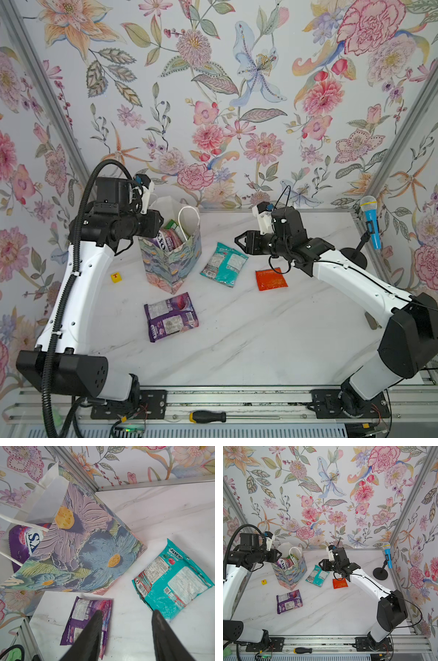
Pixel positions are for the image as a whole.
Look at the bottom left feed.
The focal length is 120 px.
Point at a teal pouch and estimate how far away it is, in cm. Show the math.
Location: (172, 576)
Opposite edges: (147, 606), (192, 560)
Size in the image = √((192 - 147)² + (606 - 560)²) = 64 px
Physical size ≈ 14.5 cm
Distance from the camera = focal length · physical size / size in the image = 120 · 14.5 / 64 = 27.2 cm
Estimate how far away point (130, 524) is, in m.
0.451
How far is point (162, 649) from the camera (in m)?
0.073
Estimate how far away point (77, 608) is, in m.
0.399
